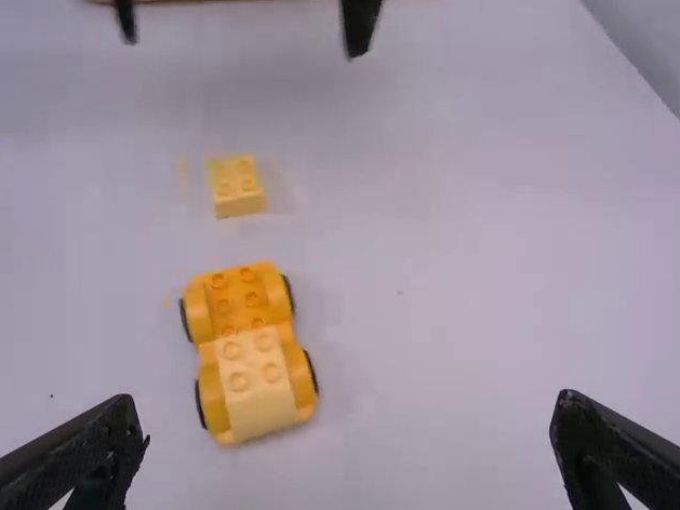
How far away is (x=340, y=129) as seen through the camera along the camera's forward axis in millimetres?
341

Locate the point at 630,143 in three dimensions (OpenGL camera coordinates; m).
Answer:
(0.264, 0.102, -0.380)

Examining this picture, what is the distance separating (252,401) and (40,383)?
12.1 cm

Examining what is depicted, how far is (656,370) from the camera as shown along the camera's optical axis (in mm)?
275

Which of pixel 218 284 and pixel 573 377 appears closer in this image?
pixel 218 284

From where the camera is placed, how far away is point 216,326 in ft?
0.758

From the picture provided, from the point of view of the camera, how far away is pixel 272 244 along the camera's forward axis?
28.4 cm

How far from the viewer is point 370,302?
27.3 cm

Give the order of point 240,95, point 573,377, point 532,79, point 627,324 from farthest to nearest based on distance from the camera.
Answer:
point 532,79 > point 240,95 > point 627,324 > point 573,377

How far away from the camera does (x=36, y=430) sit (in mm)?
215

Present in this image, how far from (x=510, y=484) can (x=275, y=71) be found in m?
0.347

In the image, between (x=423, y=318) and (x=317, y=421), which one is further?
(x=423, y=318)

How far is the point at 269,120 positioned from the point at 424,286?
178mm

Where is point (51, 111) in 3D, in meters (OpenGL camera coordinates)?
(-0.213, 0.106, -0.313)

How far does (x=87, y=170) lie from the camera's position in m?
0.293

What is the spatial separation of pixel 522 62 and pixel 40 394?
0.470 m

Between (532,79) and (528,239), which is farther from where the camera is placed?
(532,79)

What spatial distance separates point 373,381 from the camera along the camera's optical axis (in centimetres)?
24.8

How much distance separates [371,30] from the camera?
193 millimetres

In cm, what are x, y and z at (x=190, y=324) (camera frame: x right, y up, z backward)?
(-7.8, -3.6, -22.1)

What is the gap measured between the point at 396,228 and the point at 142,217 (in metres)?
0.172

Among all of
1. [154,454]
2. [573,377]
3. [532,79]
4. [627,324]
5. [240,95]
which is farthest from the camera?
[532,79]

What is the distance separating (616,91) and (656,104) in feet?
0.135
